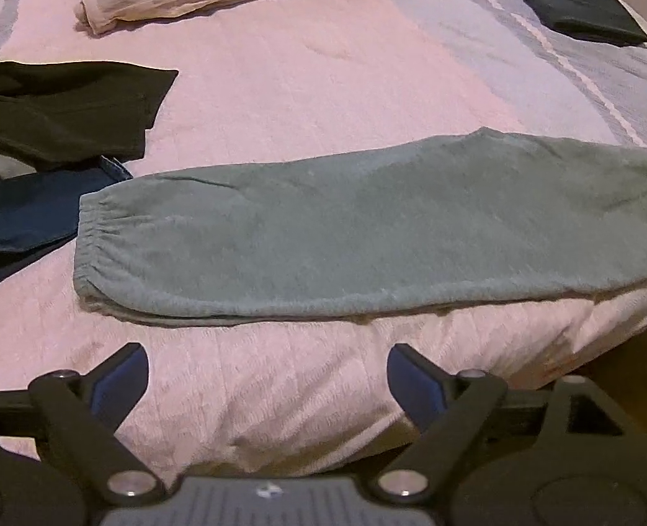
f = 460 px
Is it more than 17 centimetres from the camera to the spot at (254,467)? yes
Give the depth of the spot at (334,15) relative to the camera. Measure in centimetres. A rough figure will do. about 82 centimetres
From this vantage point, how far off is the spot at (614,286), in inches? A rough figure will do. about 20 inches
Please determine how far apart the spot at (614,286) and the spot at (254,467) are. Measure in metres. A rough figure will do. about 0.47 metres
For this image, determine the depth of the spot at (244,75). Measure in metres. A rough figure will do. about 0.71 metres
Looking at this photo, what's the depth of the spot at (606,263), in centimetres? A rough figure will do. about 51 centimetres
